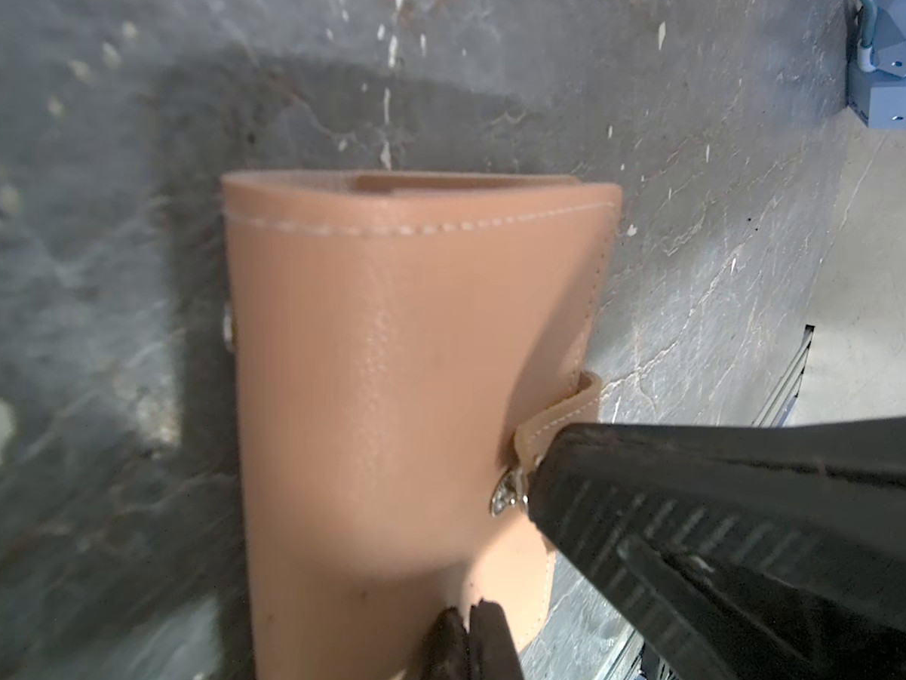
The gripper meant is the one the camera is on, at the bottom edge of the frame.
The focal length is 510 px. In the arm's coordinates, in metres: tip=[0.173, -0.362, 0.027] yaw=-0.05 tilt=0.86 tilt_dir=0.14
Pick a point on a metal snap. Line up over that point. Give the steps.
Metal snap: at (506, 499)
Where the gripper would land: (401, 594)
Error right in the image ≈ 0.007 m
Error up in the image ≈ 0.027 m
Image right, in the arm's axes = (cos(yaw), sin(yaw)) = (cos(-0.05), sin(-0.05)) = (0.999, -0.050)
Image up, in the arm's axes = (-sin(yaw), cos(yaw)) = (0.050, 0.999)
Move = error right * image right + error up * image up = 0.007 * (0.999, -0.050) + 0.027 * (0.050, 0.999) = (0.008, 0.027) m
Goal = tip + move = (0.173, -0.362) + (0.008, 0.027) = (0.181, -0.335) m
Distance to move = sqrt(0.008^2 + 0.027^2) = 0.028 m
Already lined up (within 0.02 m)? 0.028 >= 0.02, so no
